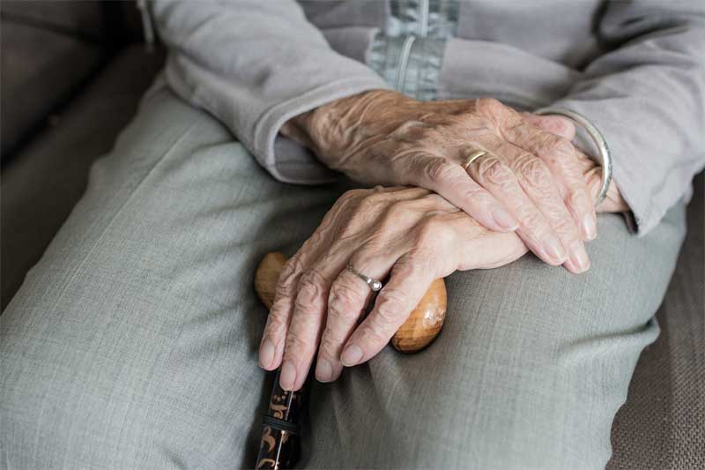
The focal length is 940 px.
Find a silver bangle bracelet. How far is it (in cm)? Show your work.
Location: (595, 140)
Endpoints: (563, 108), (611, 182)
Size in pixels = sqrt((611 - 563)**2 + (182 - 108)**2) = 88 px
Physical size ~ 6.0 cm
Distance from the camera = focal length * physical size / size in pixels = 940 * 6.0 / 88 = 64.1 cm
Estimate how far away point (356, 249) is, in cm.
60.4
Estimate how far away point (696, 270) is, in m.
0.780
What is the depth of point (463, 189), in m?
0.602
